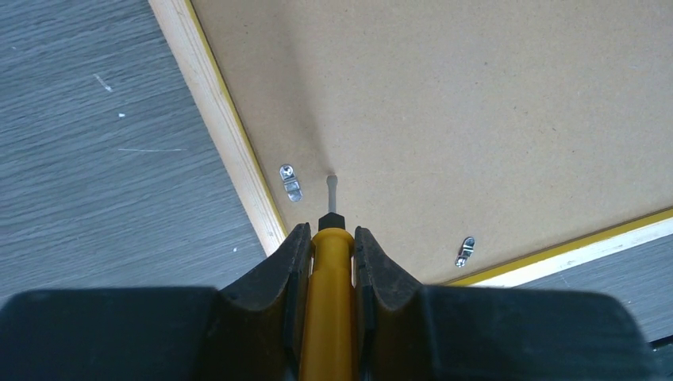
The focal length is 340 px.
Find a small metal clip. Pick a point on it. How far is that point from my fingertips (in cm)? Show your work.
Where the fingertips would meet: pixel (330, 234), depth: about 14.9 cm
Small metal clip: pixel (290, 182), depth: about 20.2 cm
Ahead = object depth - fingertip depth = 20.2 - 14.9 = 5.3 cm
Right of the fingertips: about -2.4 cm
Down from the fingertips: about -2.4 cm
Distance = sqrt(ahead^2 + right^2 + down^2) = sqrt(5.3^2 + (-2.4)^2 + (-2.4)^2) = 6.3 cm
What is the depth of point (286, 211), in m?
0.210
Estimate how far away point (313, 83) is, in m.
0.183
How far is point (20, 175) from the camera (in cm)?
19.0
